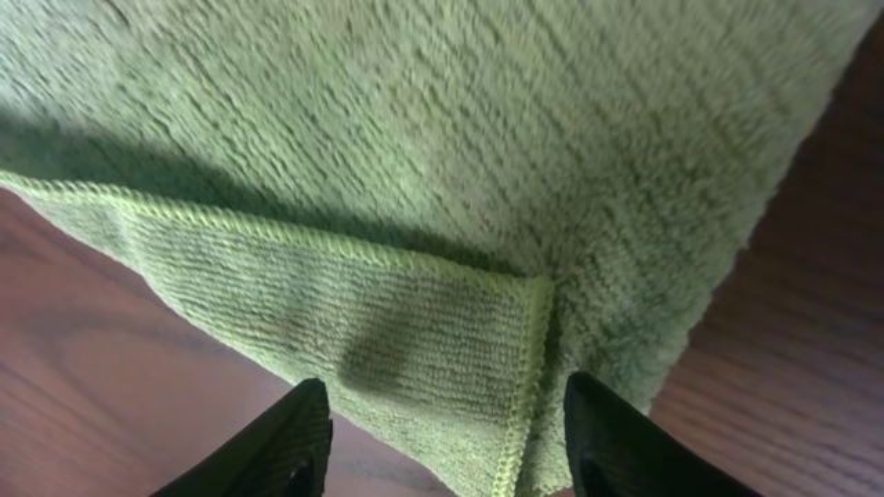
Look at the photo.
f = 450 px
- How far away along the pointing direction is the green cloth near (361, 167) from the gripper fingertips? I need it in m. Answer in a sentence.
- Along the tool axis, the green cloth sits beyond the tool tip by 0.027 m.
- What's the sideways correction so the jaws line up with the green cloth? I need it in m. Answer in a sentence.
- To be in line with the green cloth, the fingertips should slide 0.017 m left.
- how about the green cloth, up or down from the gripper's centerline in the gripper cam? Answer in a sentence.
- Per the wrist feed, pointing the jaws at the green cloth needs a move up.
